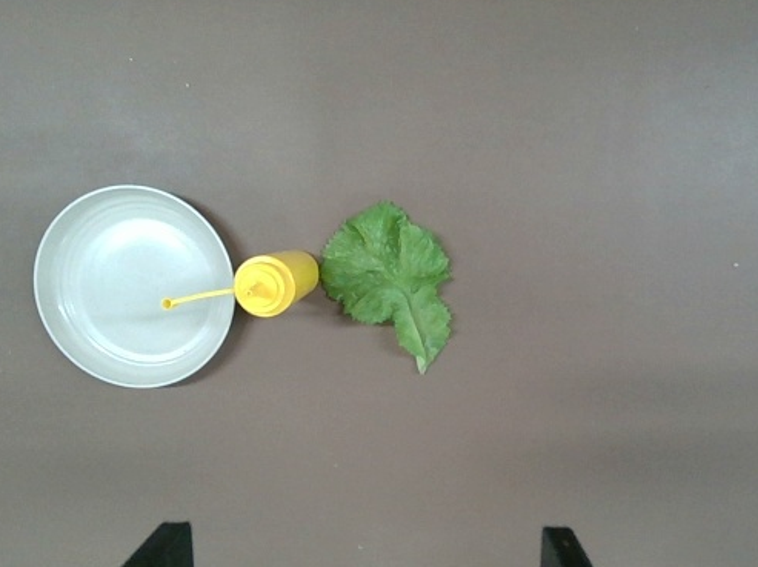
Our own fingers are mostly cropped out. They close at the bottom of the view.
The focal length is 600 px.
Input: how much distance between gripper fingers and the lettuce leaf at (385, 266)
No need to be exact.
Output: Approx. 44 cm.
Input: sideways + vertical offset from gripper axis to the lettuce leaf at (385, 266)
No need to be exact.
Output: 1 cm left and 7 cm up.
